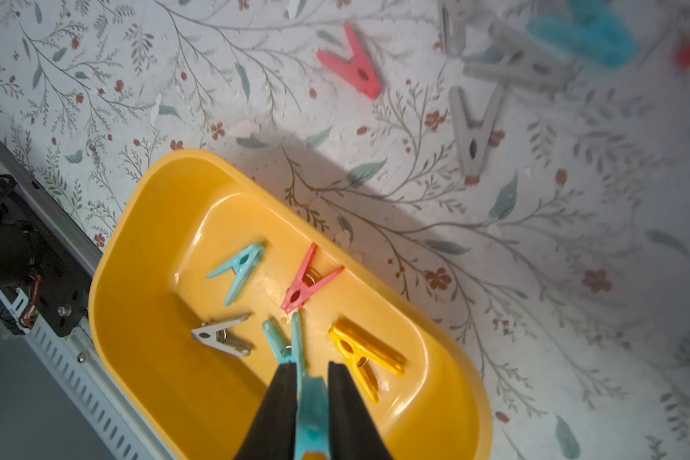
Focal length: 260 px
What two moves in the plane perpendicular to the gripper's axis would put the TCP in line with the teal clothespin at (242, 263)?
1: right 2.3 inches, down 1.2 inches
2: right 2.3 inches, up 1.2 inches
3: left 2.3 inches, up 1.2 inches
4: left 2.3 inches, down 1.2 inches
4: left 2.3 inches, down 1.2 inches
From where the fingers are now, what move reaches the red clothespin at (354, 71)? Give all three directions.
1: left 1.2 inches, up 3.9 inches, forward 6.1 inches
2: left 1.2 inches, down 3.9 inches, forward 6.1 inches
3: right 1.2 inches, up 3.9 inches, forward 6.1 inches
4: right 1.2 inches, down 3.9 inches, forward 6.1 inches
3: right 1.2 inches, up 3.9 inches, forward 6.1 inches
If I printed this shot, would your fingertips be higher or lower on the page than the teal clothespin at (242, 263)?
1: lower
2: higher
1: lower
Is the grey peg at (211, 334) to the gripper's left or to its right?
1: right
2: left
2: left
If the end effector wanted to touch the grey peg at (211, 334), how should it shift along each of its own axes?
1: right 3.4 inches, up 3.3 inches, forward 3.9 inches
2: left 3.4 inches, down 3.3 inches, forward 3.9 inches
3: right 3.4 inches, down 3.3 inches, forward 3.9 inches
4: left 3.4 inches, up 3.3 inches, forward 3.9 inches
2: left 3.4 inches, down 3.3 inches, forward 3.9 inches
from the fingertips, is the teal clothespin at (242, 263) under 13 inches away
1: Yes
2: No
1: Yes
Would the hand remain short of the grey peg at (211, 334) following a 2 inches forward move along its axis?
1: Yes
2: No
1: Yes
